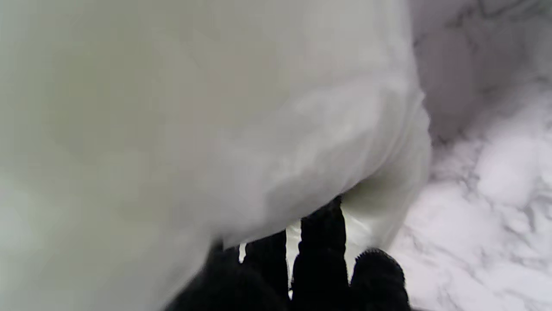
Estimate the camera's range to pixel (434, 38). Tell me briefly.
It's roughly 10.4 centimeters from the lens.
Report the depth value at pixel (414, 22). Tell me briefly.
Its depth is about 10.3 centimeters.
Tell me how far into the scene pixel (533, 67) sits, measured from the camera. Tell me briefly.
9.8 centimeters, roughly.
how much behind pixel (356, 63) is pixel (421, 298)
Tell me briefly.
Close to 20.7 centimeters.
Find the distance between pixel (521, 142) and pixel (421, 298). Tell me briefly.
It's about 28.4 centimeters.
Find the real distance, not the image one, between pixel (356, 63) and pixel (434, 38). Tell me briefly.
I'd say 3.4 centimeters.
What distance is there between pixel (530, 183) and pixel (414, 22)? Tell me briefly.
Straight line: 12.4 centimeters.
